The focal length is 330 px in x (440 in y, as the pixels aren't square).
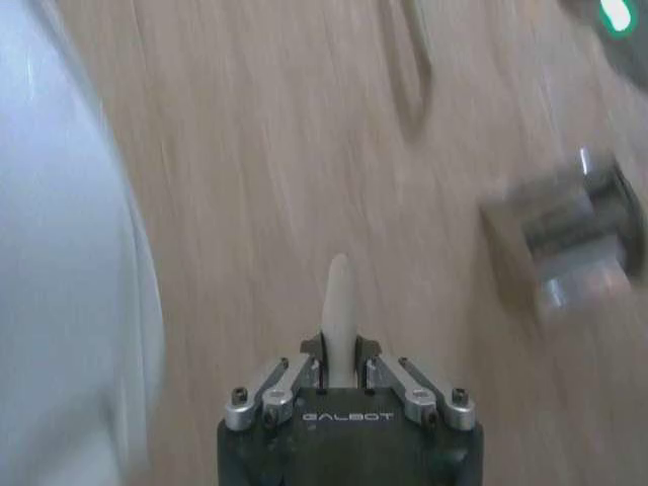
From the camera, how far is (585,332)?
1.575ft

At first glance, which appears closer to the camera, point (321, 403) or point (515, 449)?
point (321, 403)

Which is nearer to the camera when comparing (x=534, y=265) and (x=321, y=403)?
(x=321, y=403)

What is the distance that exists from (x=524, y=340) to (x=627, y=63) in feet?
1.09

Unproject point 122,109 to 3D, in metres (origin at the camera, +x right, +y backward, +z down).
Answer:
(-0.361, -0.576, -0.182)

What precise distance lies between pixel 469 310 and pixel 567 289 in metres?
0.13

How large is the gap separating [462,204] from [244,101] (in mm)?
369

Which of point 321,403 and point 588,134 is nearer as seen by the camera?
point 321,403

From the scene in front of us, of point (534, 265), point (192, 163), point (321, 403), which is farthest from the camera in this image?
point (192, 163)

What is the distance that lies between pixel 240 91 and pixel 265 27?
0.285ft

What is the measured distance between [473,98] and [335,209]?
24.5cm

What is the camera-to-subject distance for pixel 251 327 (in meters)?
0.60

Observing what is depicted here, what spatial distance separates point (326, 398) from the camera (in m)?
0.13

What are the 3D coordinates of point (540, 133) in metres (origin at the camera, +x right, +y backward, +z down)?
(0.316, -0.488, -0.128)

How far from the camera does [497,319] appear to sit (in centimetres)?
49.8

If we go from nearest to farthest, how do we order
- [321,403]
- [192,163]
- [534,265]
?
1. [321,403]
2. [534,265]
3. [192,163]

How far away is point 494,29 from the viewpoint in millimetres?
493

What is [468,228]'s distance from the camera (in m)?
0.50

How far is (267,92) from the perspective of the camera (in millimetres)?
540

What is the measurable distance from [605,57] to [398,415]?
1.895 feet

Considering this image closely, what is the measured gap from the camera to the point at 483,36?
1.622 ft

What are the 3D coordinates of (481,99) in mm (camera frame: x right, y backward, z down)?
(232, -496, -168)

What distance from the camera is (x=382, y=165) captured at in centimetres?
51.8
